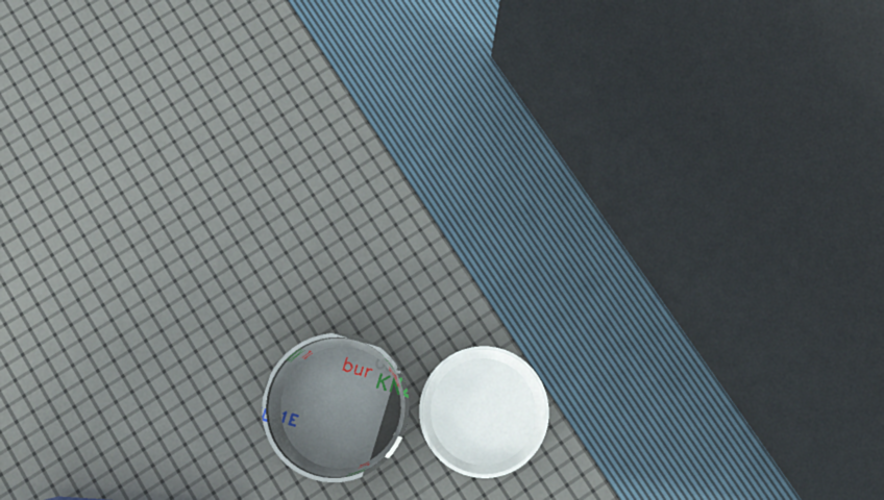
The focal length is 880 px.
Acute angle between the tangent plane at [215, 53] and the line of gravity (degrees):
90°
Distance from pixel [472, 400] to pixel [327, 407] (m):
0.071 metres
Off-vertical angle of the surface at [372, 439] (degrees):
90°
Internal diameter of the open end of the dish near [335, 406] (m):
0.064 metres
